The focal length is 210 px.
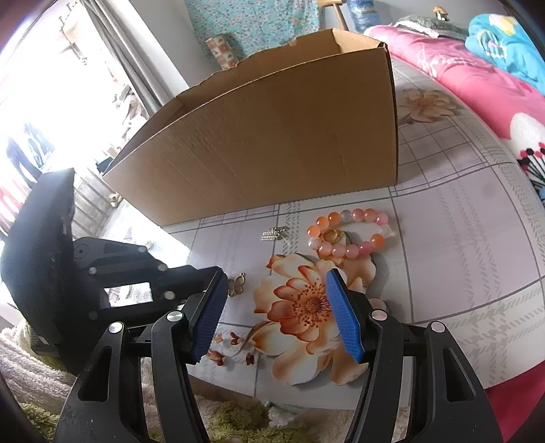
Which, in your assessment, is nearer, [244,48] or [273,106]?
[273,106]

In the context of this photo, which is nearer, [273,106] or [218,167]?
[273,106]

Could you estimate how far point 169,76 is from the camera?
1263 millimetres

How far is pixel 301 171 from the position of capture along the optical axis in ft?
0.500

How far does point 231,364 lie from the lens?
125 mm

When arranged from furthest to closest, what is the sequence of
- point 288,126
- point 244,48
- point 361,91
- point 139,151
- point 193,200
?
1. point 244,48
2. point 193,200
3. point 139,151
4. point 288,126
5. point 361,91

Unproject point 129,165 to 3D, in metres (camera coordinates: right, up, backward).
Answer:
(-0.141, 0.056, -0.156)

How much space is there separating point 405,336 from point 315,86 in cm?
12.7

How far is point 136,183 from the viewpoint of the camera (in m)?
0.181

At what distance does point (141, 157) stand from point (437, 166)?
0.831ft

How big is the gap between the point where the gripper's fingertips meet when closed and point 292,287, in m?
0.018

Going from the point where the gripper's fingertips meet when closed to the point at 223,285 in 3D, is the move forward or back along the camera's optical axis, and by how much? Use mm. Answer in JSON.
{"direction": "back", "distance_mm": 20}

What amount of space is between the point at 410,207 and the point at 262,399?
0.172 metres

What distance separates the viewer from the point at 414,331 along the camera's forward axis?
0.065 m

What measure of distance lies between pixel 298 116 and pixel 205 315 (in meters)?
0.116

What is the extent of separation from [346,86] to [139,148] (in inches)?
6.30

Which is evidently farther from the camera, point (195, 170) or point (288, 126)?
point (195, 170)

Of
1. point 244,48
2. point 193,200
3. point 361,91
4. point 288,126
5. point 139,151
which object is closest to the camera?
point 361,91

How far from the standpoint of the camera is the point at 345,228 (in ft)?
0.491

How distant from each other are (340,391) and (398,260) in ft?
0.296

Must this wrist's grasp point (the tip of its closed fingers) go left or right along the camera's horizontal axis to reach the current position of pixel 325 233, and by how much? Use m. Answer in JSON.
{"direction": "right", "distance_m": 0.034}

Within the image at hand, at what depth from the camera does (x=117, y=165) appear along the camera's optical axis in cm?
15.5

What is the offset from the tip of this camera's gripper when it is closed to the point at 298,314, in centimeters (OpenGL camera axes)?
(1.3, -2.3, 0.0)

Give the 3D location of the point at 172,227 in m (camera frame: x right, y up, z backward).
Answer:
(-0.137, -0.003, -0.249)

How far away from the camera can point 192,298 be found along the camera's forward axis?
0.288ft

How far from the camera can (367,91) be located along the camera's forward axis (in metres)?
0.091

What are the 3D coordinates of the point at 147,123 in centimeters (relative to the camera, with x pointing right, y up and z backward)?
(-19.7, 15.2, -24.3)
